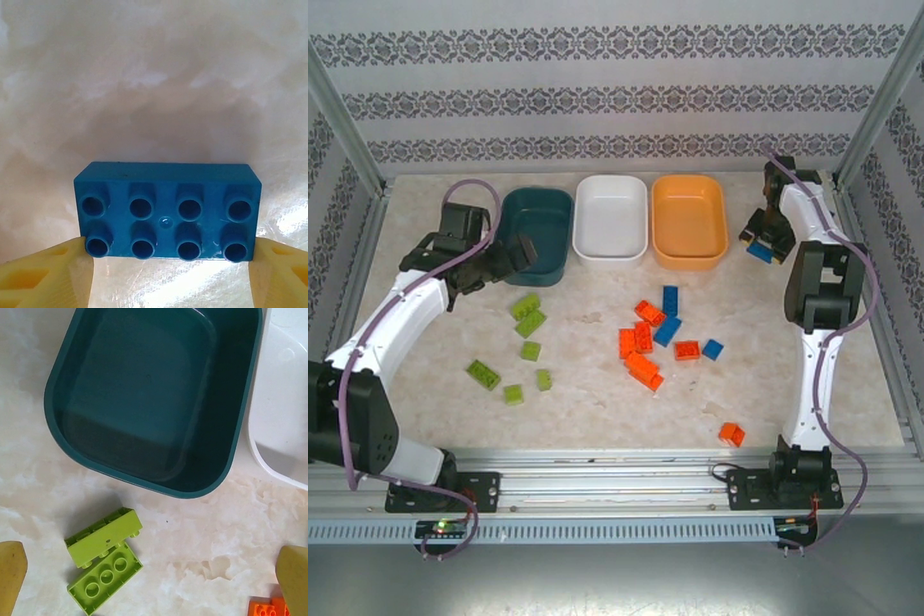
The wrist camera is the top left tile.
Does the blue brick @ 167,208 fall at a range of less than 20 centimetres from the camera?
Yes

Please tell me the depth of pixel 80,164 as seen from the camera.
10.6 centimetres

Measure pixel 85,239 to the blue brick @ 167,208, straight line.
3.1 centimetres

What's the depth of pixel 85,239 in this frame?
9.0 centimetres

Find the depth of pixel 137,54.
9.1 centimetres

